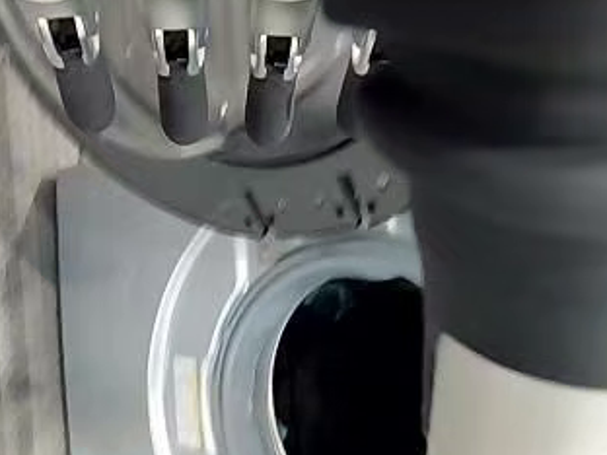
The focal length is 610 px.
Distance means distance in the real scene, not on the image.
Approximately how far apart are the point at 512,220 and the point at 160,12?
0.11 m

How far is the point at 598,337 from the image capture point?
67 millimetres

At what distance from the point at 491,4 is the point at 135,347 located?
64.7 cm

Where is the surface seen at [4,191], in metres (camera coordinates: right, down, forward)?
(-0.359, -0.044, 0.705)

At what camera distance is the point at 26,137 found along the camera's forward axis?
2.403 feet

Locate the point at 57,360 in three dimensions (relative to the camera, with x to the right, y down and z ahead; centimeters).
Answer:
(-31.4, 16.9, 74.1)

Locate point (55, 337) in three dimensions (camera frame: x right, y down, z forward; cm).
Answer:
(-31.6, 13.9, 74.1)

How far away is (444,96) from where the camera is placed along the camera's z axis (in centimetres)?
6.3

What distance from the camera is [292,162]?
1.465 ft

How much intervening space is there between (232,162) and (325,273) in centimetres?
13.0

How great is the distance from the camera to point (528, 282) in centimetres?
6.8

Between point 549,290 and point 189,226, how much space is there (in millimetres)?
560

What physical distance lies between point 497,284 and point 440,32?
0.094ft

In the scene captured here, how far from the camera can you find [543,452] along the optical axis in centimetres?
7.9

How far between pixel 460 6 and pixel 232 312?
0.55m

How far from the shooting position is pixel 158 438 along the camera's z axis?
626 millimetres

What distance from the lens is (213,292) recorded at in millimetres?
598

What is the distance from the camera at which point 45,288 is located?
0.74 metres
